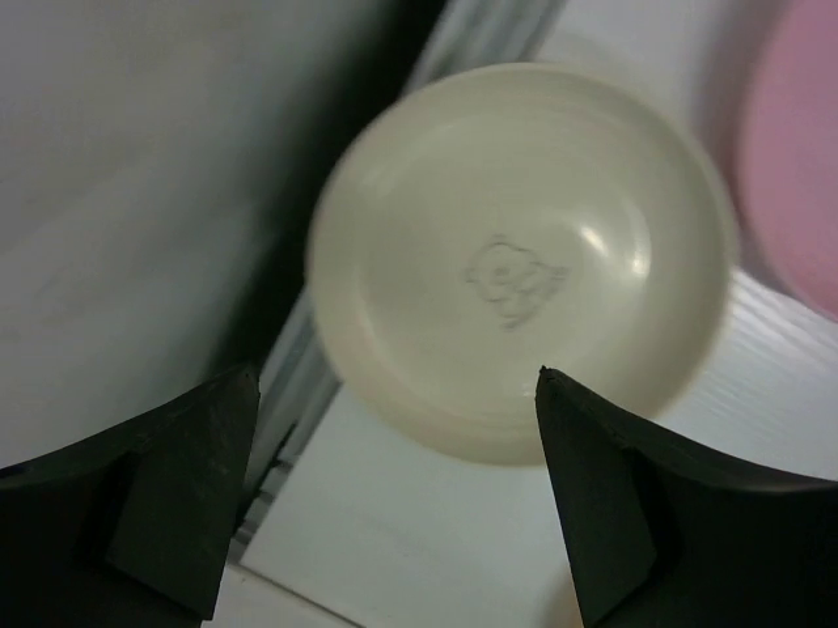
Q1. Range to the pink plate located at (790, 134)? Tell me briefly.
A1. Looks like 226 millimeters.

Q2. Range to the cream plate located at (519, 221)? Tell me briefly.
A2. Looks like 255 millimeters.

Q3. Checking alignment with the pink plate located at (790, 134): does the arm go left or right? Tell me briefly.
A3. Right, judging by the image.

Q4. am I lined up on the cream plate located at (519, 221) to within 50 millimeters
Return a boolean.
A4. false

